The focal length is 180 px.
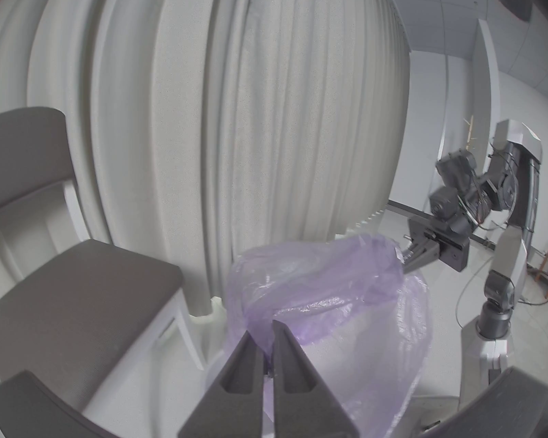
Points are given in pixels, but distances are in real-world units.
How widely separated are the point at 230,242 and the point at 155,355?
20.12 inches

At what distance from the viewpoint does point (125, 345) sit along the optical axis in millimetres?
149

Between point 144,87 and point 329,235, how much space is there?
48.46 inches

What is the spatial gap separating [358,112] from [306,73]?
0.54 meters

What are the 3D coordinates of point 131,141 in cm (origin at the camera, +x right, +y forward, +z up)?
(-32.2, 31.7, 18.4)

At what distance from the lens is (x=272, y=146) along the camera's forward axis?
1.680 ft

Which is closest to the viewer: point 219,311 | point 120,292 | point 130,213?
point 120,292

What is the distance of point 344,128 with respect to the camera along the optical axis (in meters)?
0.89

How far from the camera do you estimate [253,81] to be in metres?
0.42

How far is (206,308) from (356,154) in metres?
1.26

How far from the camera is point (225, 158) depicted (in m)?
0.46

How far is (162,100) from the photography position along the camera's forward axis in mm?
344

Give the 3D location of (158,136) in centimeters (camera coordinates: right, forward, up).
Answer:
(-29.1, 37.9, 21.6)

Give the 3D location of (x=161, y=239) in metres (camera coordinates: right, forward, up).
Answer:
(-0.348, 0.488, -0.060)

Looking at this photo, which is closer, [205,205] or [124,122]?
[124,122]

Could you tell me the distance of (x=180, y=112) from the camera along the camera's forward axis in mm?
361

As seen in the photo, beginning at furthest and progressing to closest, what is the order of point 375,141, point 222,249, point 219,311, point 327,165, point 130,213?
point 375,141 > point 327,165 > point 219,311 > point 222,249 > point 130,213

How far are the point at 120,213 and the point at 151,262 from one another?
0.15 metres

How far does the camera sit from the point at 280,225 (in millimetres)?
803

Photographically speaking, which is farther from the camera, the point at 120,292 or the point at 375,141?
the point at 375,141

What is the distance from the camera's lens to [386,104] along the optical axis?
1309 mm

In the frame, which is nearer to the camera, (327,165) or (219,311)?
(219,311)

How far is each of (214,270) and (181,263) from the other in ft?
0.42
